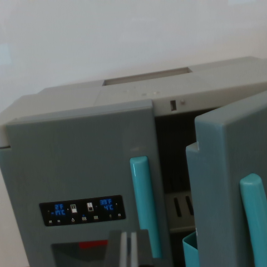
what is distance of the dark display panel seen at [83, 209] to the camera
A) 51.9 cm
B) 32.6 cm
B) 32.6 cm
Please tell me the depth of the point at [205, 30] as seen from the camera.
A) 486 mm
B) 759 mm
A) 486 mm
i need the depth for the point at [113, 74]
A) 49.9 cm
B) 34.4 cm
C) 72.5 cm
A) 49.9 cm
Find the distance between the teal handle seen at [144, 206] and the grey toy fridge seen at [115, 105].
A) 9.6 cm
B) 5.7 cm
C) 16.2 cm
A) 9.6 cm
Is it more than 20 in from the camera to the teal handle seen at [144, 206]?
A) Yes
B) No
B) No
